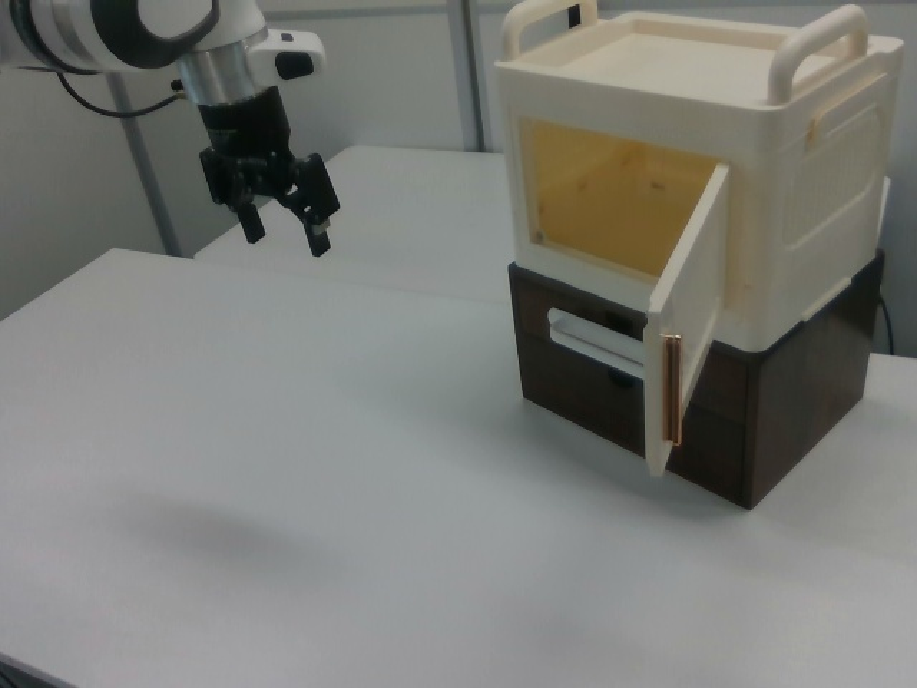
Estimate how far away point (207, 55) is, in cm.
74.2
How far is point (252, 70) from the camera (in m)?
0.760
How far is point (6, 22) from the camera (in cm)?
68.5
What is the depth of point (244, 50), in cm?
75.1
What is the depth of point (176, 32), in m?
0.673
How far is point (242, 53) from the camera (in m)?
0.751
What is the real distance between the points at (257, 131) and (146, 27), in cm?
15.5
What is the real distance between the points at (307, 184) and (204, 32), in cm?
16.0
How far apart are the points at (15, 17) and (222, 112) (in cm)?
17.6
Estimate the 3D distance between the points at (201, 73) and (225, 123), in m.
0.050
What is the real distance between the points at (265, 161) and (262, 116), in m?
0.047
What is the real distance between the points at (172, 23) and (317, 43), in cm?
14.9
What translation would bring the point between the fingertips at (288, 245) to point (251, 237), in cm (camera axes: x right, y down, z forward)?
-4.2, -1.0, 1.3
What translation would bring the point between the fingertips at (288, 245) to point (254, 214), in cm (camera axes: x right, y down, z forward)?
-3.8, -3.4, 1.0
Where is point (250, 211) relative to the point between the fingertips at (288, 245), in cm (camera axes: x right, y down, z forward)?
-4.1, -3.6, 0.4
